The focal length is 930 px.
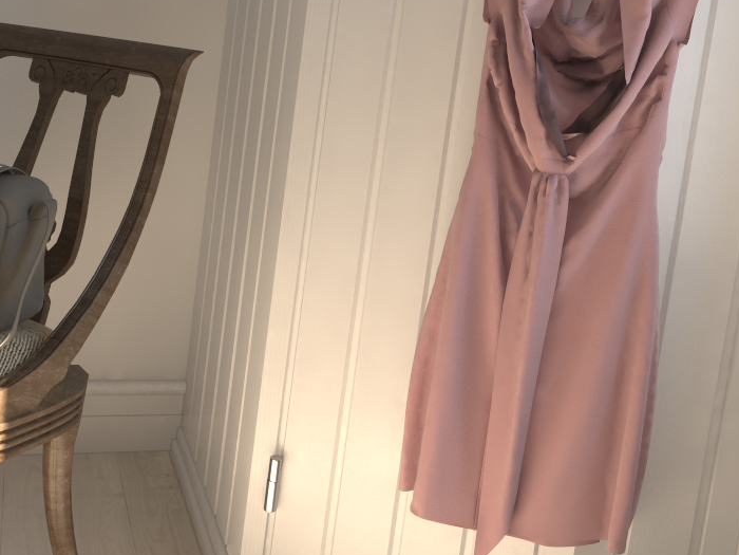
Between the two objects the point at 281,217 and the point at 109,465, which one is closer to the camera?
the point at 281,217

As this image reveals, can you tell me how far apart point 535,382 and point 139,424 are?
1.10 m

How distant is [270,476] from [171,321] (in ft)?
2.16

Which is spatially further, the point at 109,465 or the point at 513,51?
the point at 109,465

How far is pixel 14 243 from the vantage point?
1.23 m

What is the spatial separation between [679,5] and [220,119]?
1.05 m

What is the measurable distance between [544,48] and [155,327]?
1.16 m

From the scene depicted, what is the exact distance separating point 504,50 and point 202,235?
40.0 inches

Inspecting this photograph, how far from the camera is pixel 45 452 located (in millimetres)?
1435

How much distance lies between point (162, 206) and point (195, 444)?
19.5 inches

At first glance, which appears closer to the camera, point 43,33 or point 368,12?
point 368,12

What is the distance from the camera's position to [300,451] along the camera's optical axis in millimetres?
1499

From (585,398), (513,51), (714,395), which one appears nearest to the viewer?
(513,51)

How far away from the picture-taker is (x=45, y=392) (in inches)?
49.7

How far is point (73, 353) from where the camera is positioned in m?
1.30

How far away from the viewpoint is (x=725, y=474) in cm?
140

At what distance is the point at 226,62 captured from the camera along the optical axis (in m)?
1.90

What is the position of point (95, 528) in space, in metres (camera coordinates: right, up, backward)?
(-0.50, -0.45, -1.78)

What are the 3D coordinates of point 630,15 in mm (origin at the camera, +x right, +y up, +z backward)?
(330, 328, -1140)

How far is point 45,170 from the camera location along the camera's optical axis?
6.20 ft

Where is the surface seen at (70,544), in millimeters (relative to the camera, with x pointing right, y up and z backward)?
(-454, -400, -1485)

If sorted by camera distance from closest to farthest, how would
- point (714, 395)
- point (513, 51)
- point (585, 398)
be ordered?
1. point (513, 51)
2. point (585, 398)
3. point (714, 395)

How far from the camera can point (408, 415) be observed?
52.8 inches
